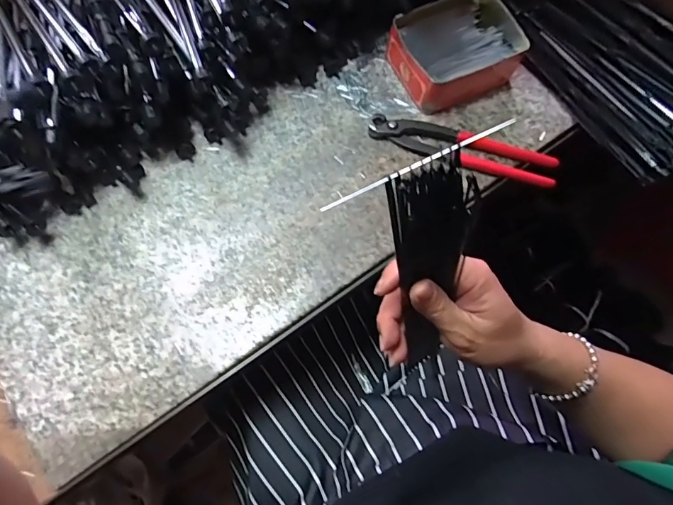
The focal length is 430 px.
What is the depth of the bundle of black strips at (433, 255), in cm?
25.2
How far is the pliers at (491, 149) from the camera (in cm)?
45.5
